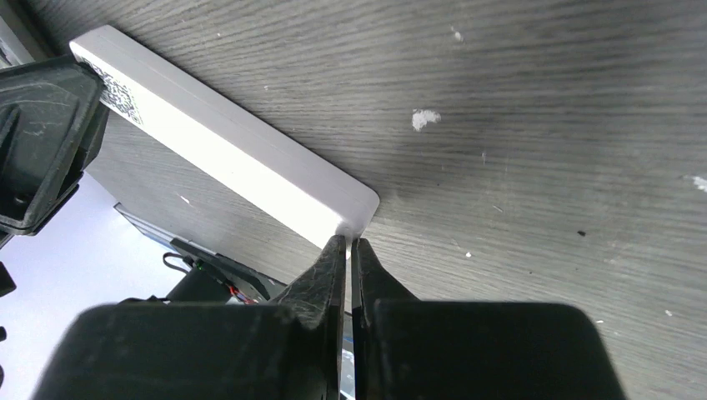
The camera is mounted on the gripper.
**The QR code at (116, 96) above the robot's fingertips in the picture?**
Yes

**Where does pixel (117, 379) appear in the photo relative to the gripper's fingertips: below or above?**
Below

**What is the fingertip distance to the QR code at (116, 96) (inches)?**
About 4.9 inches

